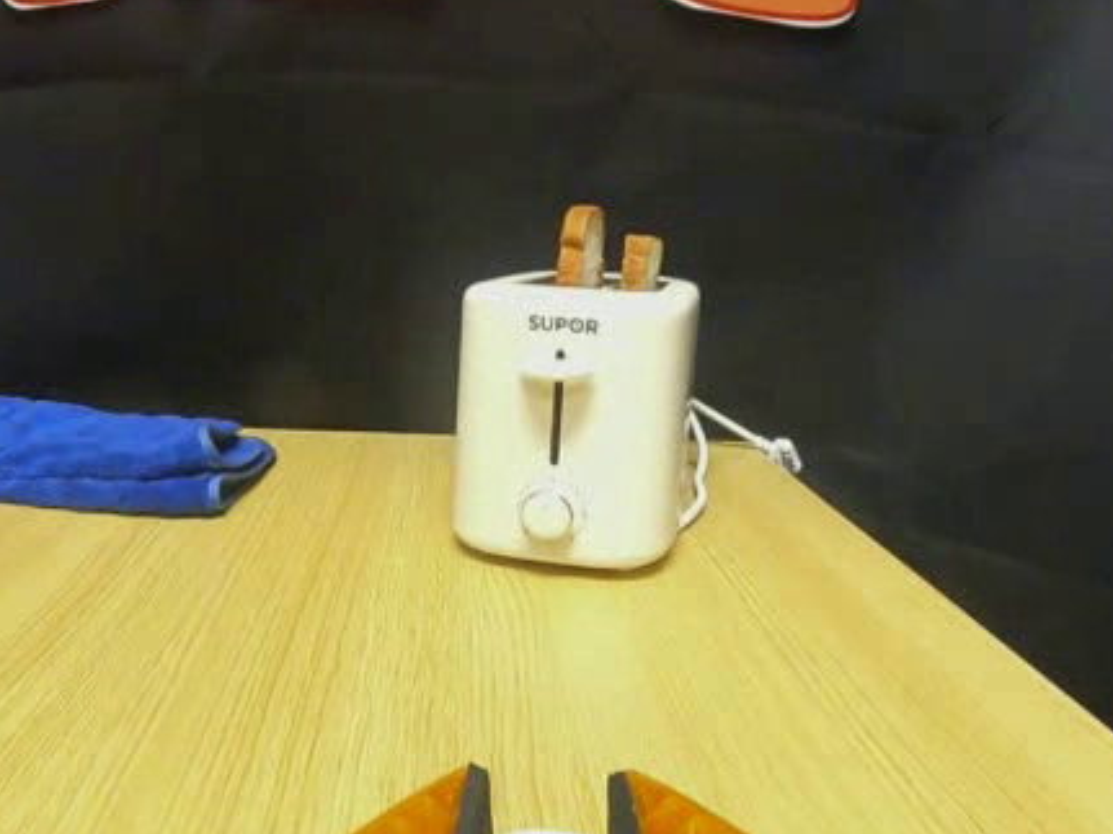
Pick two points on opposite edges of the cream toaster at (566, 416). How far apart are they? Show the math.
True size ≈ 12.3 cm
Endpoints: (458, 412), (688, 422)
Size in pixels = √((688 − 458)² + (422 − 412)²) = 230 px
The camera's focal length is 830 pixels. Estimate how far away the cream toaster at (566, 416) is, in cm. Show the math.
Depth = focal length × true size / size in pixels = 830 × 12.3 / 230 = 44.4 cm
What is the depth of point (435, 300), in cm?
65.4
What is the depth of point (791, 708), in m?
0.309
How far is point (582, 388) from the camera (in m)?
0.421
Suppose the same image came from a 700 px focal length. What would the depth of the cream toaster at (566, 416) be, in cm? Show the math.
Depth = focal length × true size / size in pixels = 700 × 12.3 / 230 = 37.4 cm
